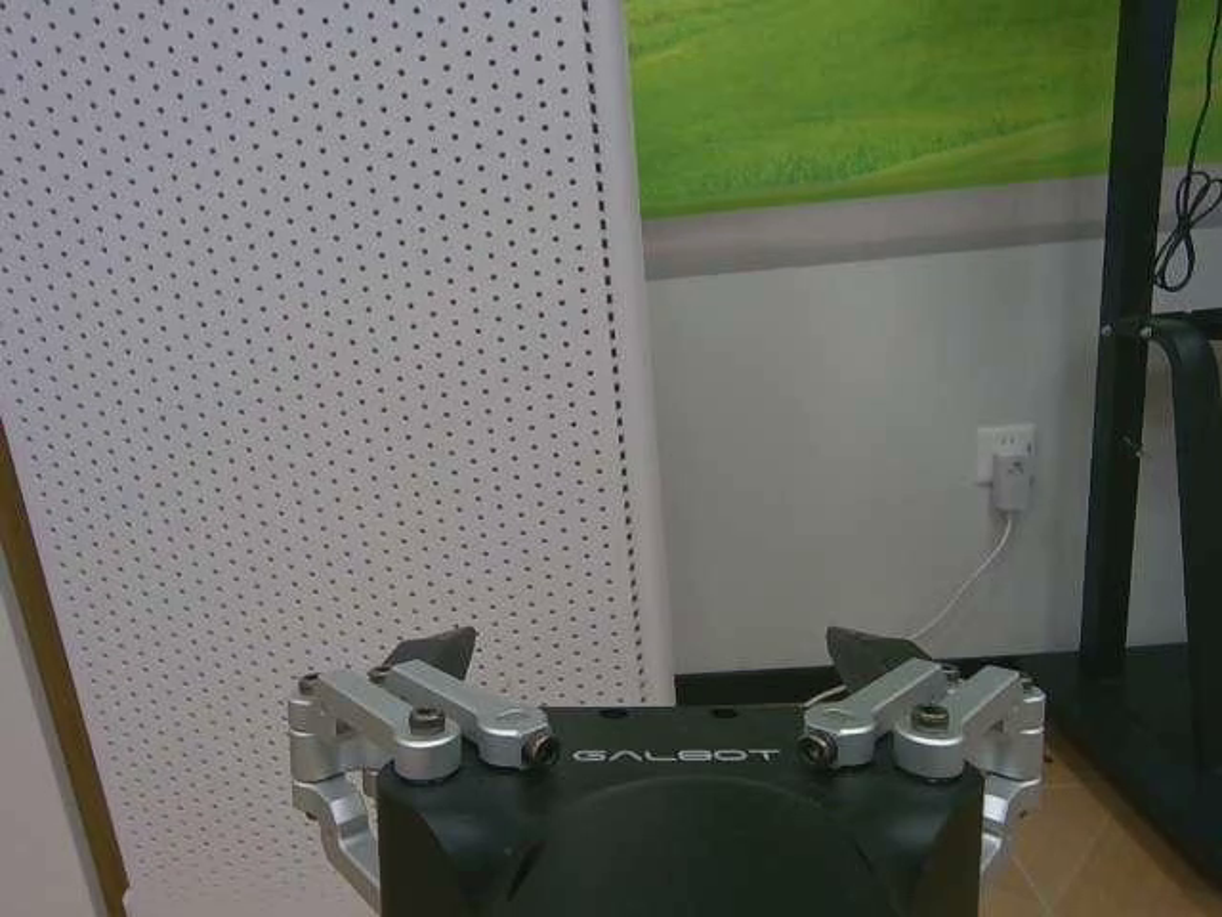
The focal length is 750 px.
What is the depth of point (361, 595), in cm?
65.0
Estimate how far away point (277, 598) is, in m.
0.66
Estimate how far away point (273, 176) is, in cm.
57.1
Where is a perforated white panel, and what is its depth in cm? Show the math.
Pixel: (325, 383)
Endpoints: (17, 468), (644, 423)
Size in pixels = √((644 - 17)² + (468 - 423)²) = 629 px
Physical size ≈ 53.4 cm
Depth = focal length × physical size / size in pixels = 750 × 53.4 / 629 = 63.7 cm
